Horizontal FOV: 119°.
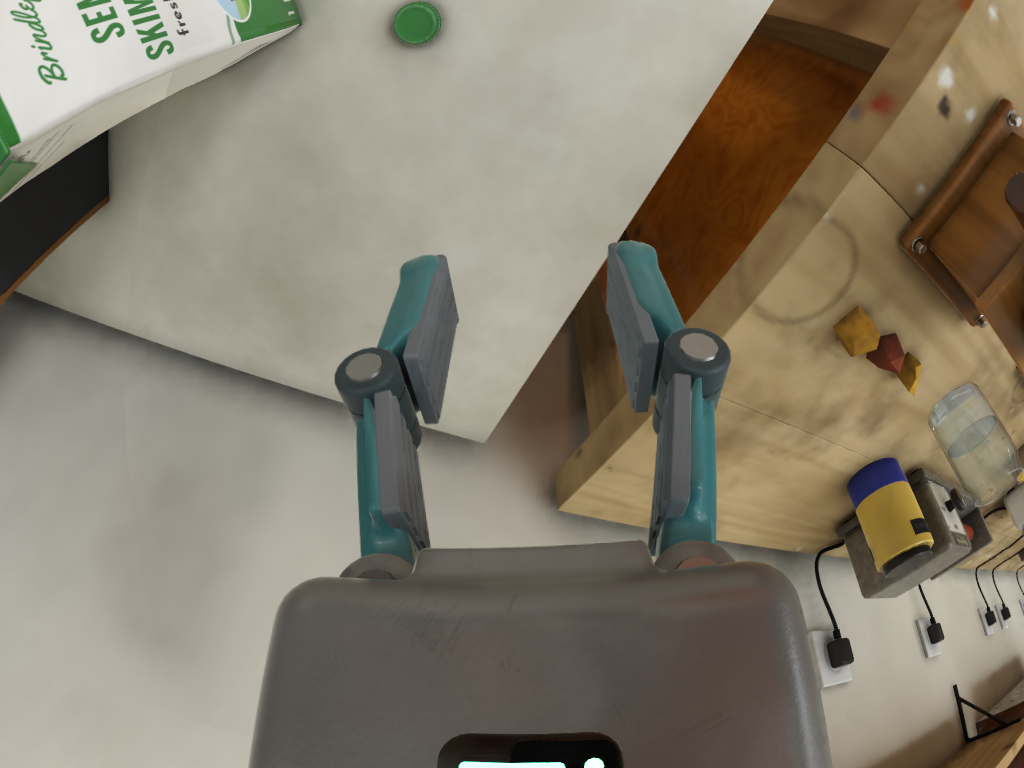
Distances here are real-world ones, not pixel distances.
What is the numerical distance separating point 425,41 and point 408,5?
0.080ft

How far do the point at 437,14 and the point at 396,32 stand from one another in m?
0.025

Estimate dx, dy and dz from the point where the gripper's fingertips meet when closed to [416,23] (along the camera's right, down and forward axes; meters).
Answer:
(-0.058, -0.180, 0.085)

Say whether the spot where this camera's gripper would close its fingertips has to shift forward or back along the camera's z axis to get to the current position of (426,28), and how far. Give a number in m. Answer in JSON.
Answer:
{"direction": "forward", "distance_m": 0.088}

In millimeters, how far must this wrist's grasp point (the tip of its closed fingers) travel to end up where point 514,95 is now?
199

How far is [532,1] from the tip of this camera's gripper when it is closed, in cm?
21.3

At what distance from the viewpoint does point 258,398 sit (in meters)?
0.440

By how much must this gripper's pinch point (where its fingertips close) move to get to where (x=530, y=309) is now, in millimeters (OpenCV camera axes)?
(9, -37, 245)

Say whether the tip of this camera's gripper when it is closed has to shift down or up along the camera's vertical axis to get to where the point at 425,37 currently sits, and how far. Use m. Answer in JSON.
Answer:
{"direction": "up", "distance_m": 0.173}

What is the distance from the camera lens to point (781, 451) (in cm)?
41.8

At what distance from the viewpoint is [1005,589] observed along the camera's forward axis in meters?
0.981

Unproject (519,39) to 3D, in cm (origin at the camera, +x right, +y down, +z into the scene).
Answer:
(0.4, -19.9, 23.6)

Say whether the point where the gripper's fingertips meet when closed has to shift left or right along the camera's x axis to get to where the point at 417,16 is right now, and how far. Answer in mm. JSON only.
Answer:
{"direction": "left", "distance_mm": 57}

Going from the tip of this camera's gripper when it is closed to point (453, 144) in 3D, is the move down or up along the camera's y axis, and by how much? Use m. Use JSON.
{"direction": "up", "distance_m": 0.131}

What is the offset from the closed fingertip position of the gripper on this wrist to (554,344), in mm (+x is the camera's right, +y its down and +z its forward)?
(56, -36, 569)

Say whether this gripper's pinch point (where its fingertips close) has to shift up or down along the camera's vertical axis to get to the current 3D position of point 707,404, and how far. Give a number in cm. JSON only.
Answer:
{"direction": "down", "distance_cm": 2.5}

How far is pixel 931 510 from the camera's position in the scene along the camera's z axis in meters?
0.413

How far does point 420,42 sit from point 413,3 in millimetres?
24

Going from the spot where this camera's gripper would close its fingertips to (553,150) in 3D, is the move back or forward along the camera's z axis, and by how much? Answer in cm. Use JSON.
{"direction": "forward", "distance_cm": 15.3}

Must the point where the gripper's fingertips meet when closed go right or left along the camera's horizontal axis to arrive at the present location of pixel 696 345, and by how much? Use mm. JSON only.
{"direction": "right", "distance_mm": 34}
